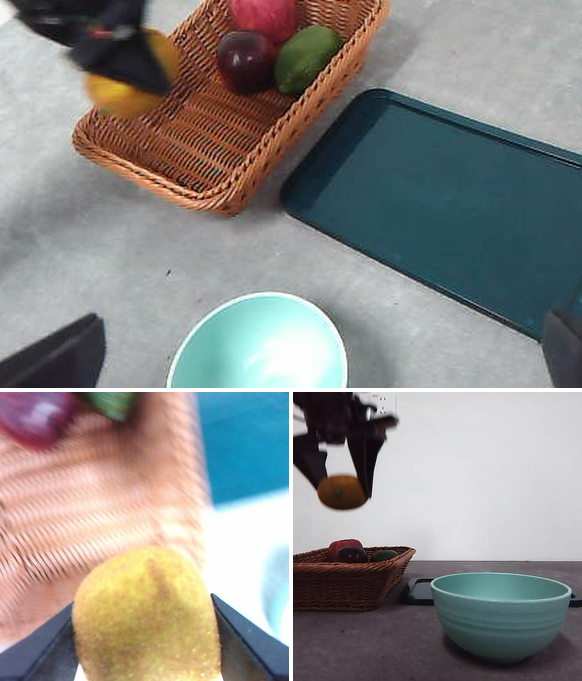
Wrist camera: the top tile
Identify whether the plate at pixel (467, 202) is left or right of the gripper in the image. Right.
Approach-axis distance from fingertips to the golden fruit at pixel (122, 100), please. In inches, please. Approx. 13.8 inches.
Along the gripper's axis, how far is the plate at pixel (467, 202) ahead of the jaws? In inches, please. Approx. 13.7 inches.
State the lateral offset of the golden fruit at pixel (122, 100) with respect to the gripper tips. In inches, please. 6.1 inches left.
